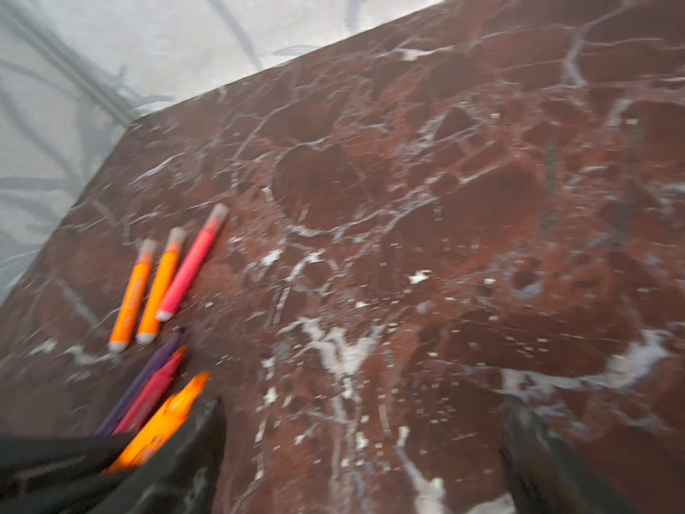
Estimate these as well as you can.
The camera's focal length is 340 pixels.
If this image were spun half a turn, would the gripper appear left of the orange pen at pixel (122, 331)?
yes
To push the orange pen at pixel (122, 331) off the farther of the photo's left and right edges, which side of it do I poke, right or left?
left
